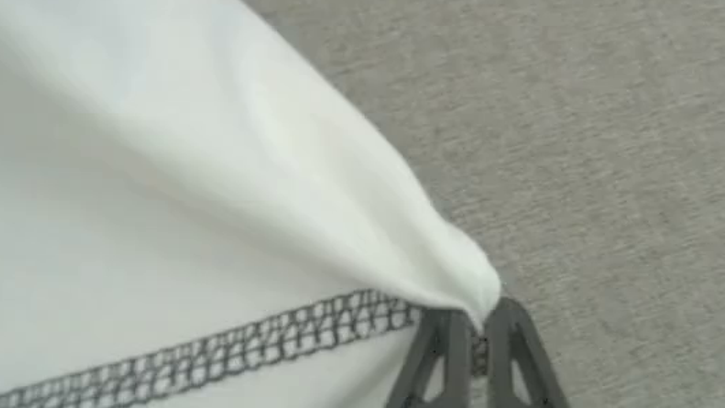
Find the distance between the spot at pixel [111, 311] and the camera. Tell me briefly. It's 13.8 centimetres away.
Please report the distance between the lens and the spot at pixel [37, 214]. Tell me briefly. Maybe 14.5 centimetres.
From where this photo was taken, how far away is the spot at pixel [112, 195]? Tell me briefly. 14.0 centimetres or so.
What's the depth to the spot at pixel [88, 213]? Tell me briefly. Maybe 14.2 centimetres.
